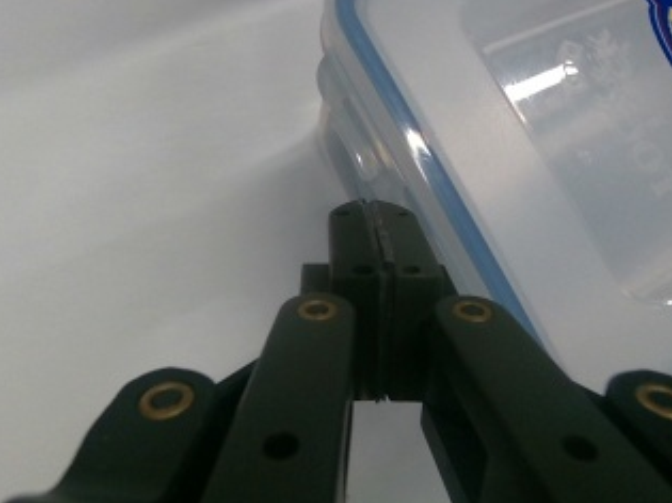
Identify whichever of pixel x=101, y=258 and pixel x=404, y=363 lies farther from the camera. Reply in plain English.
Of pixel x=101, y=258 and pixel x=404, y=363, the more distant from the viewpoint is pixel x=101, y=258.
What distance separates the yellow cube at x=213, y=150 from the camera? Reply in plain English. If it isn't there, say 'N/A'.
N/A
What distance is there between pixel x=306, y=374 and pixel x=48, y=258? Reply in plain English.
Going straight from pixel x=306, y=374 to pixel x=48, y=258 covers 121 millimetres.
